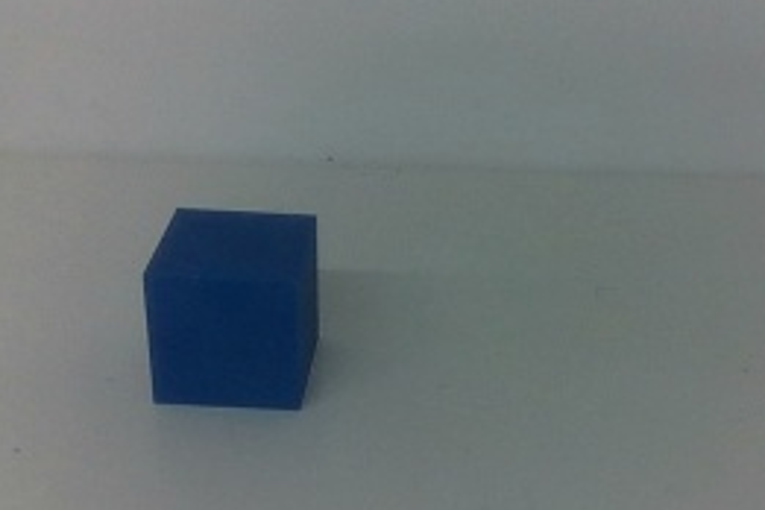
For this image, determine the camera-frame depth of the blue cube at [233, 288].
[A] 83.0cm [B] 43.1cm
B
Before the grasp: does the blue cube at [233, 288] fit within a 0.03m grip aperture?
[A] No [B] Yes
A
